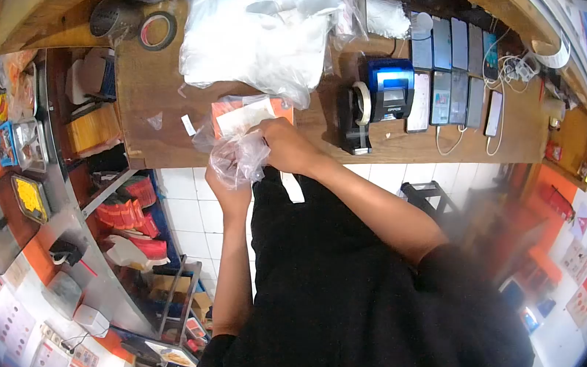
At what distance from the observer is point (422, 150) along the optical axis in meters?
0.60

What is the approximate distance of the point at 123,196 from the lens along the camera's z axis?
112.1 centimetres

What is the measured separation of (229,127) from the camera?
410 millimetres

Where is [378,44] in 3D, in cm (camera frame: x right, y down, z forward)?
(21.2, -33.9, 45.3)

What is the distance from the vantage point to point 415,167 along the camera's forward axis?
1577 mm

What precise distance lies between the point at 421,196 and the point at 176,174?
199.6cm

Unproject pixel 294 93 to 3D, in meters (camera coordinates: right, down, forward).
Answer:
(0.002, -0.179, 0.426)

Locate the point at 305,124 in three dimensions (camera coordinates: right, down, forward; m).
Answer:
(0.028, -0.143, 0.538)

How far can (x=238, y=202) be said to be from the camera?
1.279ft

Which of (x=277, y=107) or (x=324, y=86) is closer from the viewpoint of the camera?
(x=277, y=107)

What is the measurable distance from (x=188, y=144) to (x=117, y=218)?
3.042 feet

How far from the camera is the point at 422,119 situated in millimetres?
542

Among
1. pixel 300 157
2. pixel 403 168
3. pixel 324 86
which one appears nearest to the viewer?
pixel 300 157

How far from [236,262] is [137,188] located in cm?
118.6

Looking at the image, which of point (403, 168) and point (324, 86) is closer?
point (324, 86)

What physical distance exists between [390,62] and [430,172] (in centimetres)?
151.4

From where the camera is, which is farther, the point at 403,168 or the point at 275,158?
the point at 403,168

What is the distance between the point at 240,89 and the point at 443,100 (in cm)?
56.6

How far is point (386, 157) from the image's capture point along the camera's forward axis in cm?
60.5

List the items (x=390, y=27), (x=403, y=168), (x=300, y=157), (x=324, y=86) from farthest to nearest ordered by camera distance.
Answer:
(x=403, y=168) > (x=324, y=86) > (x=390, y=27) > (x=300, y=157)

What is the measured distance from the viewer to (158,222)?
1.41m

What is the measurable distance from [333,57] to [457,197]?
81.83 inches

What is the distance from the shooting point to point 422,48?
1.476ft
